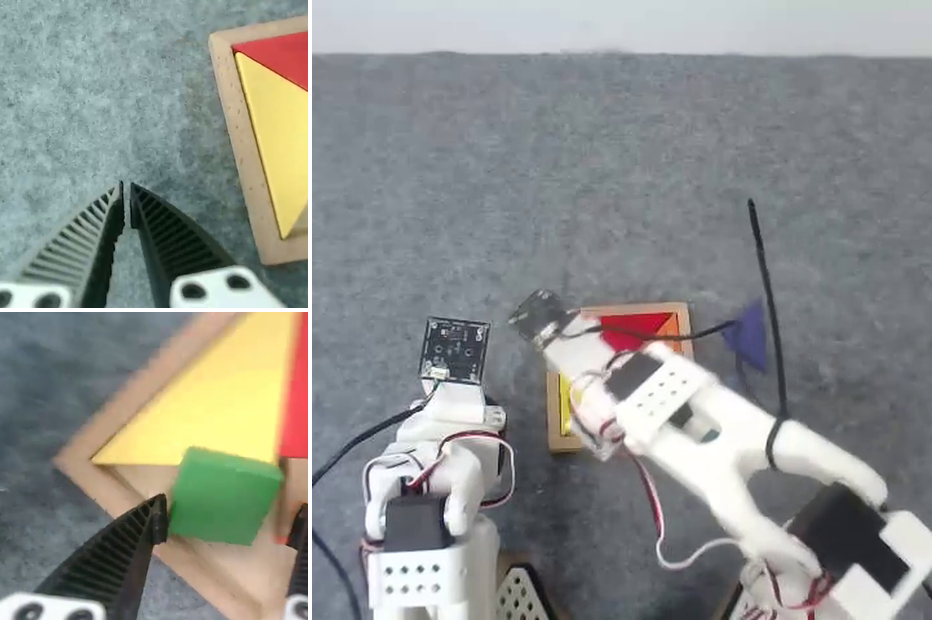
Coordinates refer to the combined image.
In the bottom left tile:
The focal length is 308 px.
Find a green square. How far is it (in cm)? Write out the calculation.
Position in the image: (222, 498)
Edge pixels: (172, 488), (269, 508)
Span in pixels = √((269 - 172)² + (508 - 488)²) = 99 px
Actual span ≈ 3.7 cm
Distance from the camera = focal length × actual span / span in pixels = 308 × 3.7 / 99 = 11.5 cm
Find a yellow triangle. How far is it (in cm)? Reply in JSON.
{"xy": [222, 403], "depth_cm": 11.4}
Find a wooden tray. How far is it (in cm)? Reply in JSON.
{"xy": [121, 415], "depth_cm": 11.2}
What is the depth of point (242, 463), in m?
0.114
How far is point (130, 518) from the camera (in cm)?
10.5
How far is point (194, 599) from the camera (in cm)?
14.3
